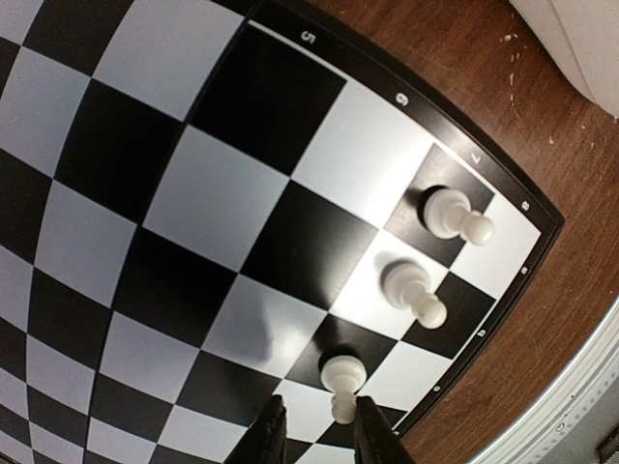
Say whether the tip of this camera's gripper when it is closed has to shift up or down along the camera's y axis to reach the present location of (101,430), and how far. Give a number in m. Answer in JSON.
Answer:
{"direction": "down", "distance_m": 0.031}

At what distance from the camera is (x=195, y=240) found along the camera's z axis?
0.088 metres

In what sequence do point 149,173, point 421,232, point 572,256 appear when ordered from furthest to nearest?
point 572,256 → point 421,232 → point 149,173

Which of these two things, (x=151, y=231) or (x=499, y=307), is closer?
(x=151, y=231)

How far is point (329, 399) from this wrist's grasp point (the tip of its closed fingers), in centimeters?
2.6

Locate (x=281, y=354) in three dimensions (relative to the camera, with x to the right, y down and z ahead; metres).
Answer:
(-0.012, 0.038, 0.106)

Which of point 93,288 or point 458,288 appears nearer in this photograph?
point 93,288

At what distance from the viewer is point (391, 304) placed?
0.104m

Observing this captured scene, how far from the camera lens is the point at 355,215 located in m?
0.094

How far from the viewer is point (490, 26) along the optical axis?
0.312 feet

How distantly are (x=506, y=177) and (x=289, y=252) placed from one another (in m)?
0.078

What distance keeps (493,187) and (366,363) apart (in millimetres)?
78

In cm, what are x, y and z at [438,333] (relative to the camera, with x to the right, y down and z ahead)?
(4.6, 3.5, 11.6)

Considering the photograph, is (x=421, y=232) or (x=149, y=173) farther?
(x=421, y=232)

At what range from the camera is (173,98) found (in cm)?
7.4

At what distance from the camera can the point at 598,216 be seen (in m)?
0.137

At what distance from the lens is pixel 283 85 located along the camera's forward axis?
0.079 m

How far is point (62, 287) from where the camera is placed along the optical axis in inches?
3.30

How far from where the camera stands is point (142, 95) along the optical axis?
0.072 m

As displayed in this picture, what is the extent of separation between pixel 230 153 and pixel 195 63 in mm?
27

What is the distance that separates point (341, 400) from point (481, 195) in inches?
3.19

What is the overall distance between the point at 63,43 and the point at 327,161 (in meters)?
0.087

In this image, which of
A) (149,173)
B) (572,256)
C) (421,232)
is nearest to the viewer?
(149,173)

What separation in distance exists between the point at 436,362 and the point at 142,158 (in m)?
0.128

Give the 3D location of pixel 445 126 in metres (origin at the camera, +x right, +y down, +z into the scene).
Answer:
(0.039, -0.035, 0.090)

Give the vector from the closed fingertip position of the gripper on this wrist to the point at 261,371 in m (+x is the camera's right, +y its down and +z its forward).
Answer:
(-0.021, -0.008, 0.014)

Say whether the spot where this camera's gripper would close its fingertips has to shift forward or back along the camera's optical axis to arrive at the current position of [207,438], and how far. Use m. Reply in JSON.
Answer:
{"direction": "forward", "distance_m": 0.022}
